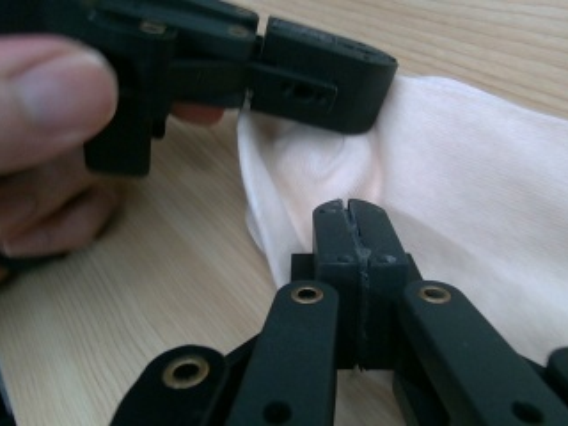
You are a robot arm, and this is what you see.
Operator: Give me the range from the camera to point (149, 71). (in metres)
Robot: 0.096
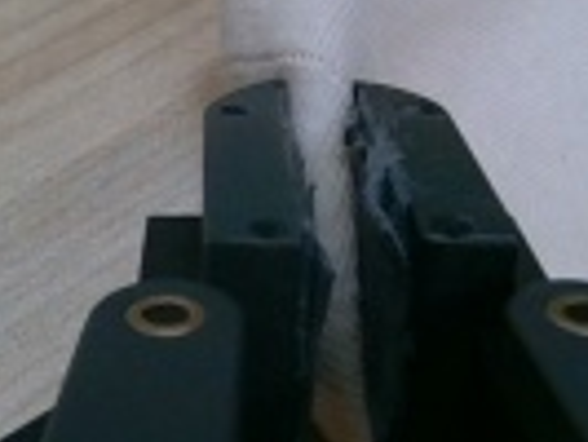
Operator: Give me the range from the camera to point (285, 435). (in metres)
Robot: 0.077
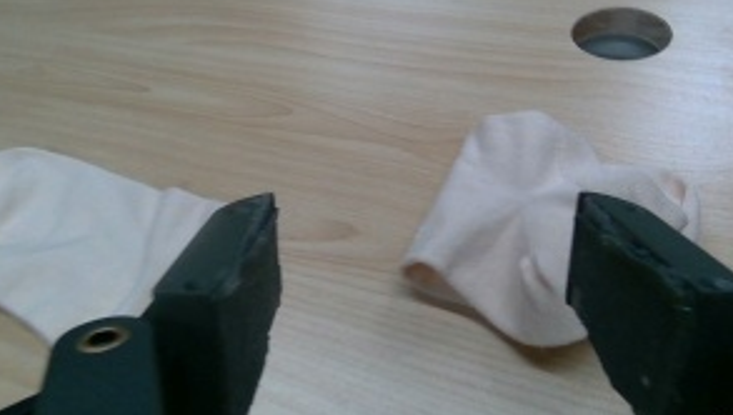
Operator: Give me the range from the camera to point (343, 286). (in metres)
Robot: 0.212
